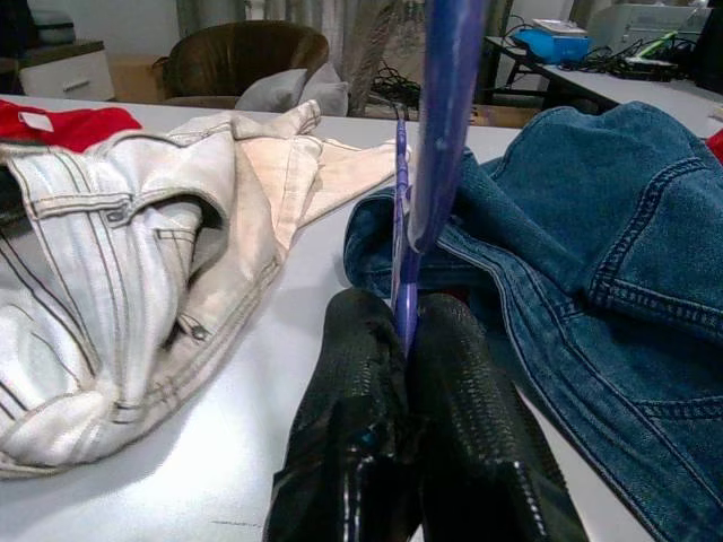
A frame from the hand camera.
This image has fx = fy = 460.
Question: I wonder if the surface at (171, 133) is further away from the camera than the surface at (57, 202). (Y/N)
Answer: Y

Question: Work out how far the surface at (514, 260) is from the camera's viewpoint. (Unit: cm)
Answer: 23.7 cm

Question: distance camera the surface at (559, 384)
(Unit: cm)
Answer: 21.4 cm

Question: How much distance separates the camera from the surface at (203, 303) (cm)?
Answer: 23.4 cm

